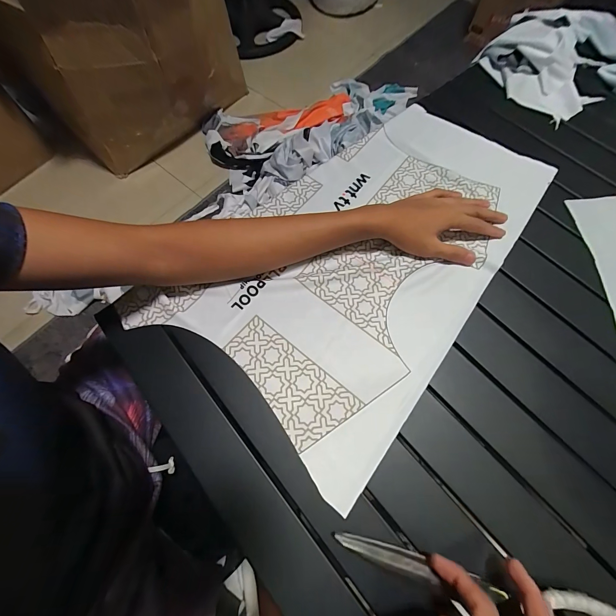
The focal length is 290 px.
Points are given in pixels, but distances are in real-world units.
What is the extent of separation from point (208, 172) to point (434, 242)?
36.37 inches

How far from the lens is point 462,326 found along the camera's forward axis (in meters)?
0.33

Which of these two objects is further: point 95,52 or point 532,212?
point 95,52

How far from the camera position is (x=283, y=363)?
0.31 meters

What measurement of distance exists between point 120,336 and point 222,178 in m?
0.81

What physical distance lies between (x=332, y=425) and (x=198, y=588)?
27.6 centimetres

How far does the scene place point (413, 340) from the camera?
1.060 feet

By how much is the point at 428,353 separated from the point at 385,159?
28.6 centimetres

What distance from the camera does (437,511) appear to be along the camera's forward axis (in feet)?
0.87

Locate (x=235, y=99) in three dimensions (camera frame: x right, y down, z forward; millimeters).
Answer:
(-283, -814, 1136)

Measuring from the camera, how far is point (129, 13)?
63.3cm

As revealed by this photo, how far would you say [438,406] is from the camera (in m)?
0.30

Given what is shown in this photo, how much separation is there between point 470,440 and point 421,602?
137mm

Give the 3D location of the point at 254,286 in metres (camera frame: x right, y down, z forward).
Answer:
(-0.063, -0.026, 0.343)

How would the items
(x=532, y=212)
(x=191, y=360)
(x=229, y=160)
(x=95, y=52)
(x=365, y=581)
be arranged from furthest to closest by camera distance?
(x=229, y=160) → (x=95, y=52) → (x=532, y=212) → (x=191, y=360) → (x=365, y=581)

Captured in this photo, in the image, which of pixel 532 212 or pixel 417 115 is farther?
pixel 417 115

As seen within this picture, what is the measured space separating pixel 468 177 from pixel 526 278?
0.16 m

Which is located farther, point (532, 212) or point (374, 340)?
point (532, 212)

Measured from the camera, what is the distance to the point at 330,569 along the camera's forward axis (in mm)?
252

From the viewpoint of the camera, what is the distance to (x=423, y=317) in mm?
333

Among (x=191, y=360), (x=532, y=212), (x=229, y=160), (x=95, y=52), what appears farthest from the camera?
(x=229, y=160)

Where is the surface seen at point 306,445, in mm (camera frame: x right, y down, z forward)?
(-2, 134, 285)

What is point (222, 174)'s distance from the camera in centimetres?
100.0
